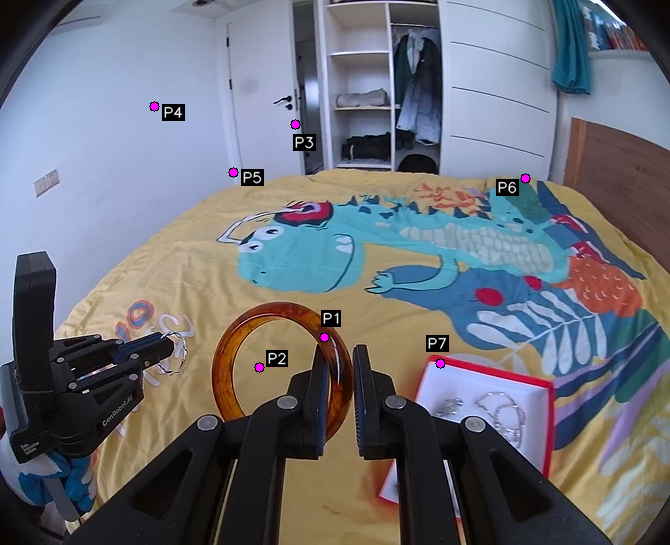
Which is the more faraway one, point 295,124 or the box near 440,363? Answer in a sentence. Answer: Of the two, point 295,124 and the box near 440,363, the farther is point 295,124.
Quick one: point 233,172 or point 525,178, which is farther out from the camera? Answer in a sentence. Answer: Between point 233,172 and point 525,178, the one that lies farther from the camera is point 233,172.
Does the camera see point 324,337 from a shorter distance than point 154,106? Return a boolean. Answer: True
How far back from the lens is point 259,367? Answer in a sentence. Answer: The distance from the camera to point 259,367 is 37.7 cm.
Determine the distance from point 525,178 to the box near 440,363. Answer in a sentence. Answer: The 3D distance between point 525,178 and the box near 440,363 comes to 96.1 cm.
